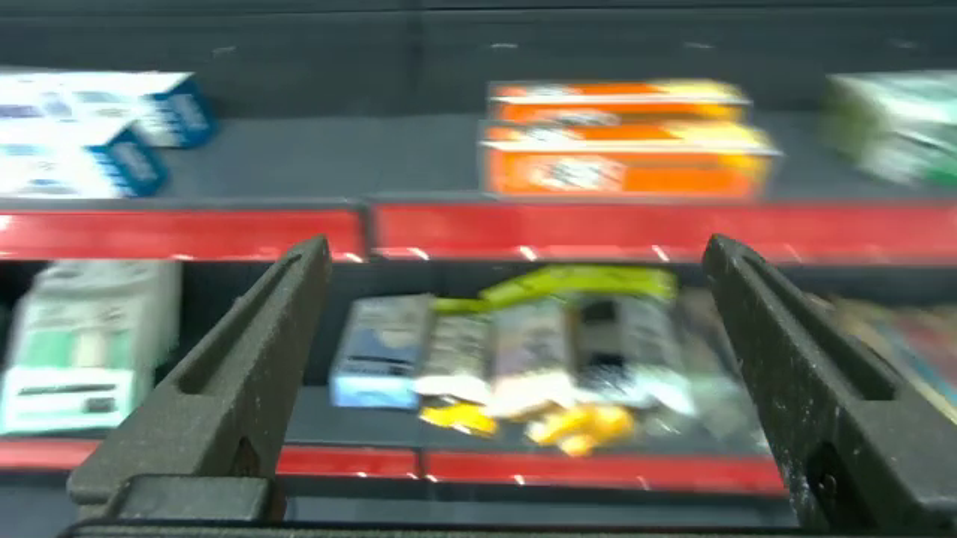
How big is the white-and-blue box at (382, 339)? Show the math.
Actual size ≈ 17.6 cm
Edges: (371, 407), (390, 298)
Size in pixels = √((390 − 371)² + (407 − 298)²) = 111 px
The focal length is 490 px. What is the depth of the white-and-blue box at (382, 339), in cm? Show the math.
Depth = focal length × actual size ÷ size in pixels = 490 × 17.6 ÷ 111 = 77.7 cm
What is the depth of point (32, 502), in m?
0.96
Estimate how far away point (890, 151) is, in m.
0.36
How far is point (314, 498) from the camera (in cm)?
97.2
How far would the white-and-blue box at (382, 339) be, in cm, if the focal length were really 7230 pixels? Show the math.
Depth = focal length × actual size ÷ size in pixels = 7230 × 17.6 ÷ 111 = 1146.4 cm
